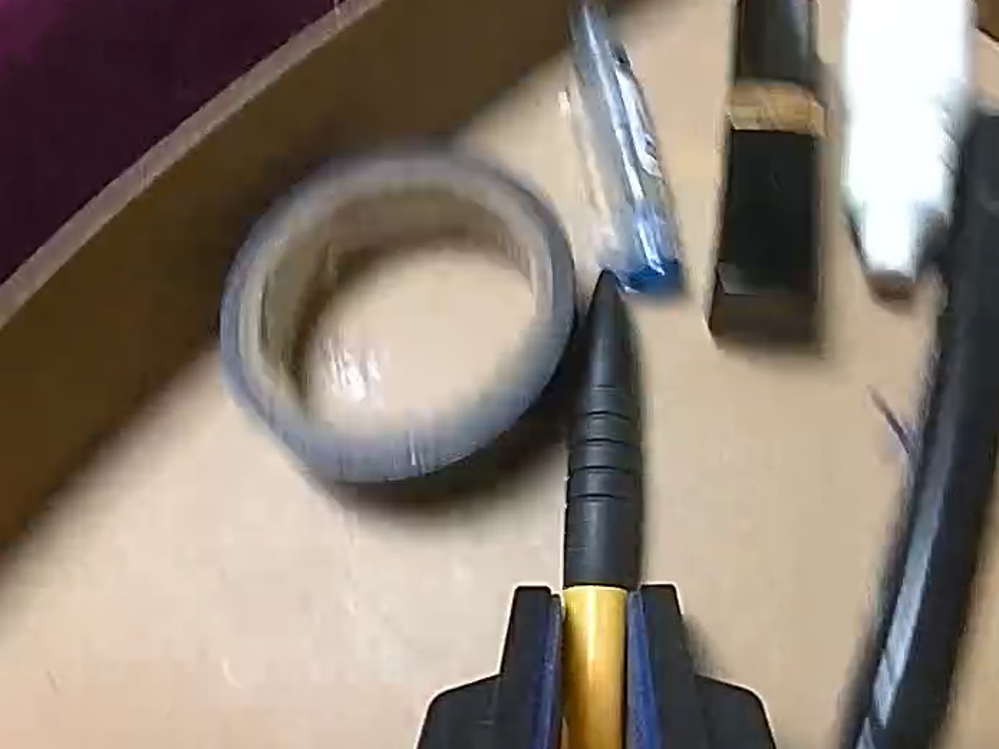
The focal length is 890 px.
The black tape roll narrower than 3 inches? Write 1 for yes and 0 for no.

1

Which vertical direction in the frame gets the black tape roll over to the cardboard tray at (x=62, y=619)?

Down.

Which side of the black tape roll is the cardboard tray at (x=62, y=619) on in the image, left or right?

Left.

